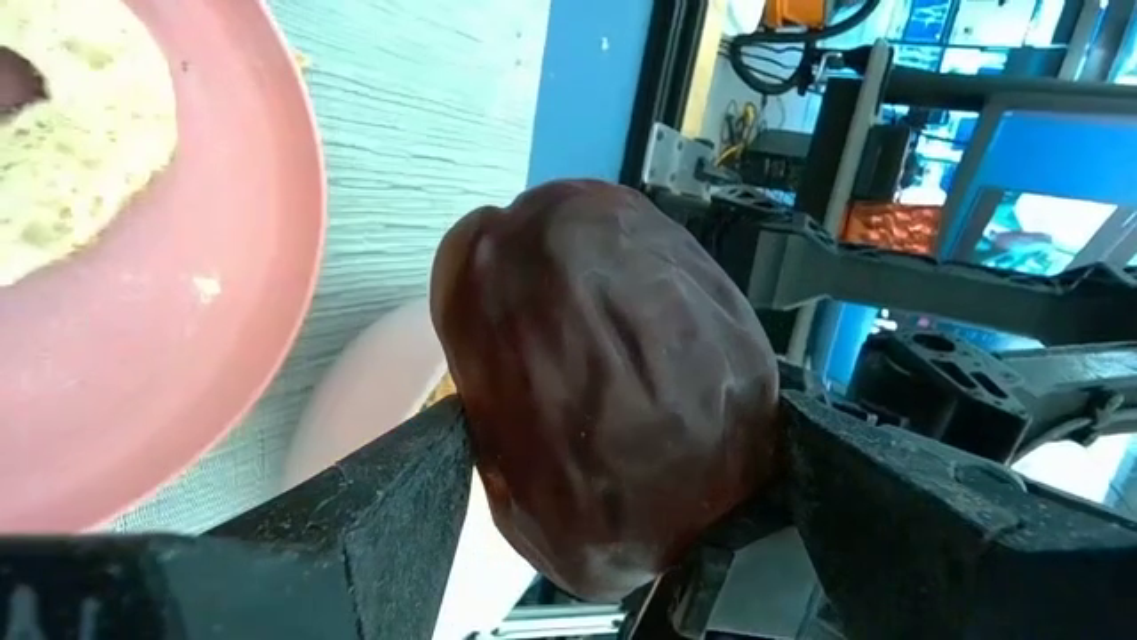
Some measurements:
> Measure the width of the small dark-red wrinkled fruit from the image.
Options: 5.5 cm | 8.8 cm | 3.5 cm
5.5 cm
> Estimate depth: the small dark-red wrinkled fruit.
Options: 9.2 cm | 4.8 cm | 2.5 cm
9.2 cm
